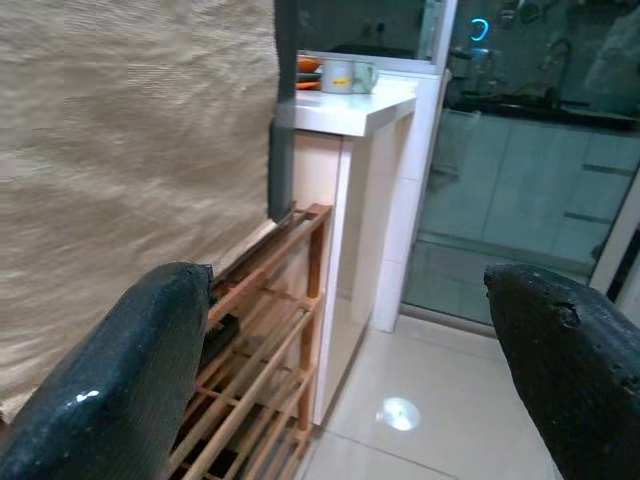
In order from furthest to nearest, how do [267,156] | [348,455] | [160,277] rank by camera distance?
[348,455] > [267,156] > [160,277]

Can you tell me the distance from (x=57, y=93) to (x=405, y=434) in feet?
3.237

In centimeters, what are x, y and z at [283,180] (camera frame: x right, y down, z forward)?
(-5.0, -7.5, 53.6)

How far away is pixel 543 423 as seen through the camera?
79 mm

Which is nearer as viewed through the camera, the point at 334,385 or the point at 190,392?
the point at 190,392

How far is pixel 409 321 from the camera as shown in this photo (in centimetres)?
131.9

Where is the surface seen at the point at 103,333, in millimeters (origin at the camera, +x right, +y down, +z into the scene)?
(-35, 16, 63)

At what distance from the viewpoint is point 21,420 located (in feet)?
0.174

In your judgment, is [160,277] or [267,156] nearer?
[160,277]

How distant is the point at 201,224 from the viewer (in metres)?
0.359

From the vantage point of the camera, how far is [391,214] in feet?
3.652

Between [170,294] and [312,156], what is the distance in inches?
24.51

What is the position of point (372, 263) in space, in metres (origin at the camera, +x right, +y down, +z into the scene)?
(0.136, 0.072, 1.038)

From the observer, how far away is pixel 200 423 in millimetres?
472

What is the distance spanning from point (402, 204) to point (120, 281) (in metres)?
0.907

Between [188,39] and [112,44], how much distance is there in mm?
71

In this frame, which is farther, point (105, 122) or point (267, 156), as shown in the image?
point (267, 156)

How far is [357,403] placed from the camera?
39.98 inches

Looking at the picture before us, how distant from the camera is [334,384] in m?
0.937

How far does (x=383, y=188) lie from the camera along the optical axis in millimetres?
952

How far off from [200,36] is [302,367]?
25.81 inches

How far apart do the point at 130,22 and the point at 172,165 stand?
10.0 centimetres

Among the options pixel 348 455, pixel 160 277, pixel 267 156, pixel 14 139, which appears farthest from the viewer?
pixel 348 455
